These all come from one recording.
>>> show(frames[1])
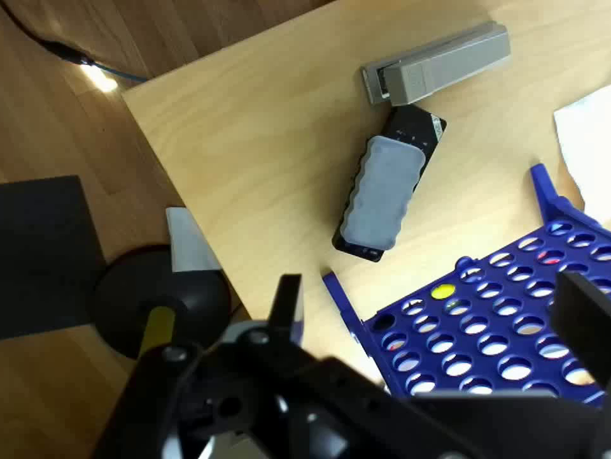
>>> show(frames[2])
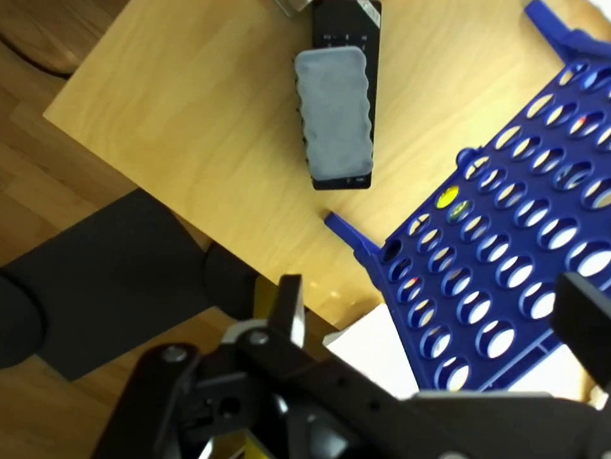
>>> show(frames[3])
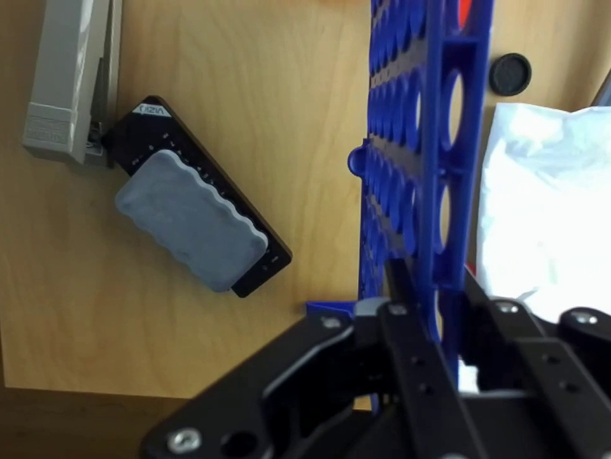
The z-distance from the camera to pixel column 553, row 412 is 7.8 cm.
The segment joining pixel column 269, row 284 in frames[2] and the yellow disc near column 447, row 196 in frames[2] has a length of 87.8 cm.
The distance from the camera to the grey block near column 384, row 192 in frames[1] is 43.5 cm.
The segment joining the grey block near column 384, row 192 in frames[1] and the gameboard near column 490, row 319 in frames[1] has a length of 14.9 cm.
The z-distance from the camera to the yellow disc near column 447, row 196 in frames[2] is 39.3 cm.
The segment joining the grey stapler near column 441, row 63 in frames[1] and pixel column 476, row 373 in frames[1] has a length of 26.0 cm.
